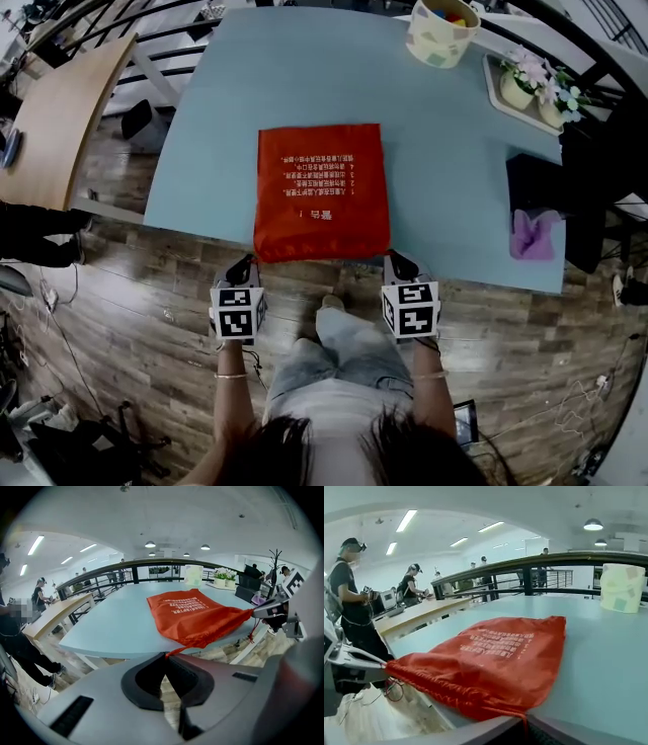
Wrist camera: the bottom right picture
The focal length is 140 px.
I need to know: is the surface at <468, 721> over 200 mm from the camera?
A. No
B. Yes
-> A. No
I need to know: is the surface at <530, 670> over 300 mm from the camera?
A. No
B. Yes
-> A. No
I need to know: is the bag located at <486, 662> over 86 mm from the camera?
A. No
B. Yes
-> B. Yes
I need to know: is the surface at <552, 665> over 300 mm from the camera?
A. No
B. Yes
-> A. No
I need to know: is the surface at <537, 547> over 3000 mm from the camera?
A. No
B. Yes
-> B. Yes
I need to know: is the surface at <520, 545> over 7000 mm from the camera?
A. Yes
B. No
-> B. No
